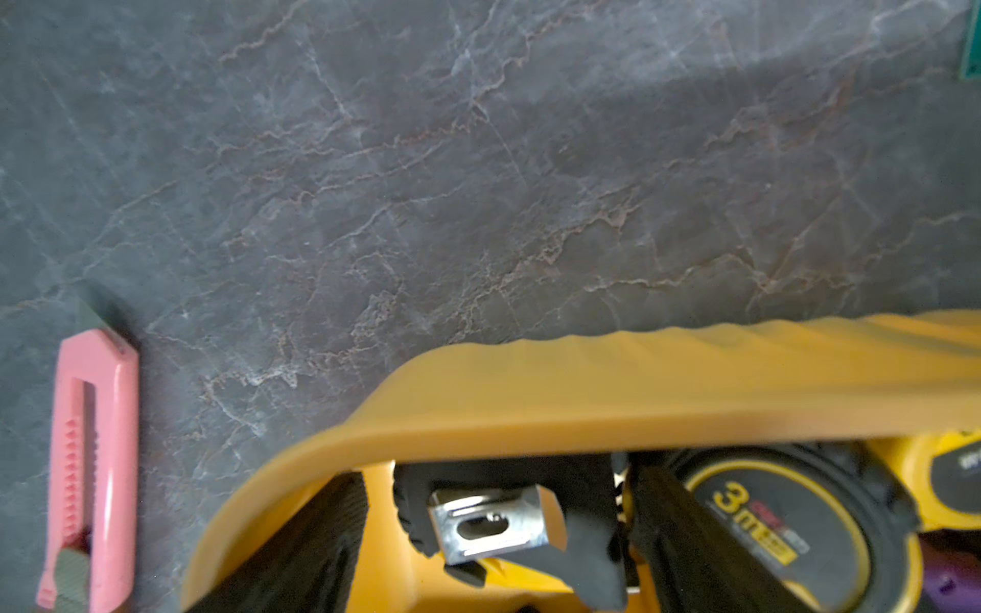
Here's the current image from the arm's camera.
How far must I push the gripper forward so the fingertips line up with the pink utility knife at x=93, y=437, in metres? about 0.024m
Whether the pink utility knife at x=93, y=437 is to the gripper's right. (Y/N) N
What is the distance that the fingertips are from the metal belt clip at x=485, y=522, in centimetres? about 0.9cm
